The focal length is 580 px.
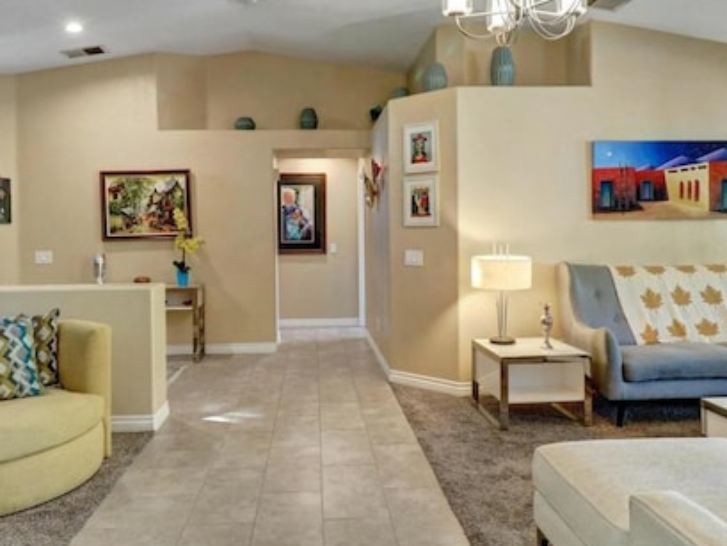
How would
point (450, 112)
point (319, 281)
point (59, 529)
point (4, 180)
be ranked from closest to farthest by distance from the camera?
1. point (59, 529)
2. point (450, 112)
3. point (4, 180)
4. point (319, 281)

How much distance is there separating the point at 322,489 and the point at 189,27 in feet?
14.4

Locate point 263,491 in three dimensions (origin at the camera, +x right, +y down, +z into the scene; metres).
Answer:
(-0.49, 1.07, 2.87)

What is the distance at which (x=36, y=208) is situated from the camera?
19.8 feet

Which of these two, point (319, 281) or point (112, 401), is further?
point (319, 281)

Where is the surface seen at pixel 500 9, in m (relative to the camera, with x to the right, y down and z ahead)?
(0.67, -1.30, 2.87)

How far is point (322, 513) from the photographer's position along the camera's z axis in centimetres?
265

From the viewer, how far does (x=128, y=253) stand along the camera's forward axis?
241 inches

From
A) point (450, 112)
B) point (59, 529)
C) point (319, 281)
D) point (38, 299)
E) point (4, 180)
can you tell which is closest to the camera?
point (59, 529)

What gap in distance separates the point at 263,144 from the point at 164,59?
1.39 metres

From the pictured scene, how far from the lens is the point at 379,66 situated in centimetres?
648

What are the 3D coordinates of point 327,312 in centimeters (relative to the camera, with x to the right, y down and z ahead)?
(-50, 54, 811)

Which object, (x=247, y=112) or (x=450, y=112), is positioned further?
(x=247, y=112)

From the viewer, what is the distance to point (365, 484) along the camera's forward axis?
9.70 ft

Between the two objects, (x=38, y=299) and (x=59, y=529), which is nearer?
(x=59, y=529)

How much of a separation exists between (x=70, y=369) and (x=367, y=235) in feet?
15.0

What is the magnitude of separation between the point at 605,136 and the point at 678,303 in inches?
55.8

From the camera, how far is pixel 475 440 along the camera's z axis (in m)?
3.62

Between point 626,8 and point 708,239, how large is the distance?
1.95m

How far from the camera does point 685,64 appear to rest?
482 cm

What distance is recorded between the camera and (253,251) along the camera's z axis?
628 cm

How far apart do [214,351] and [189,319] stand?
0.44m

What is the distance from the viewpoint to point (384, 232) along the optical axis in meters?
5.50
